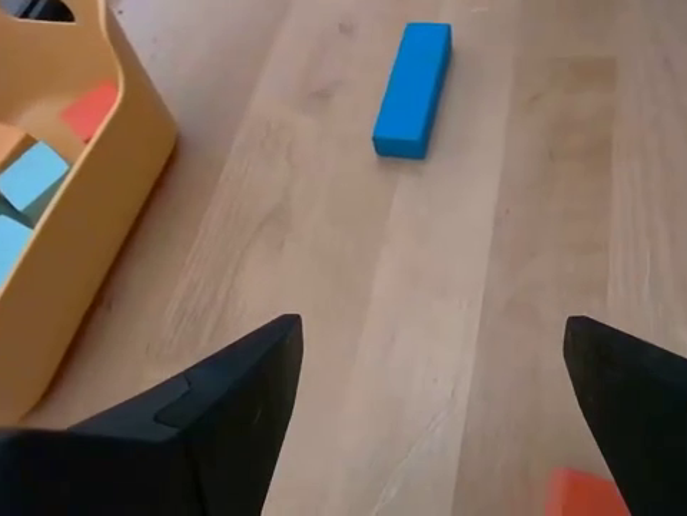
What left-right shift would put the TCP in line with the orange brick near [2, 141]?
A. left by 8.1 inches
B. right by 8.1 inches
A
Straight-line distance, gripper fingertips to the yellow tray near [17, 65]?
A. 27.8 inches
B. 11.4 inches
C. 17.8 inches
B
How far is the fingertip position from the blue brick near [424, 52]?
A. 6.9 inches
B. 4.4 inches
A
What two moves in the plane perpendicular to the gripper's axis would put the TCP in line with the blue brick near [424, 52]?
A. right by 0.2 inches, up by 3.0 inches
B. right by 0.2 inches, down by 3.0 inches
A
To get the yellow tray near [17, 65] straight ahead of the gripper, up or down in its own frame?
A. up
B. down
A
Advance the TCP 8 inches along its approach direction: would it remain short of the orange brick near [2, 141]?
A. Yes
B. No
B
